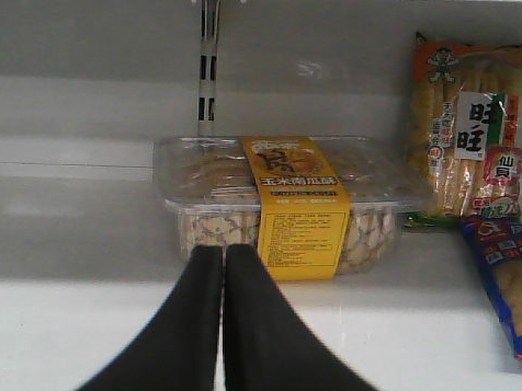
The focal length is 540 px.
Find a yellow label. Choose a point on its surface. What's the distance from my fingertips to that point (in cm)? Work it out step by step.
Where the fingertips would meet: pixel (224, 282), depth ~ 12.0 cm
Yellow label: pixel (305, 210), depth ~ 43.3 cm
Ahead = object depth - fingertip depth = 43.3 - 12.0 = 31.3 cm
Right of the fingertips ~ 6.5 cm
Down from the fingertips ~ 2.1 cm
Straight-line distance = sqrt(ahead**2 + right**2 + down**2) = sqrt(31.3**2 + 6.5**2 + 2.1**2) = 32.0 cm
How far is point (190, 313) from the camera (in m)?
0.09
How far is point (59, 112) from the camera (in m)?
0.63
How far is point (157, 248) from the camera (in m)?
0.53
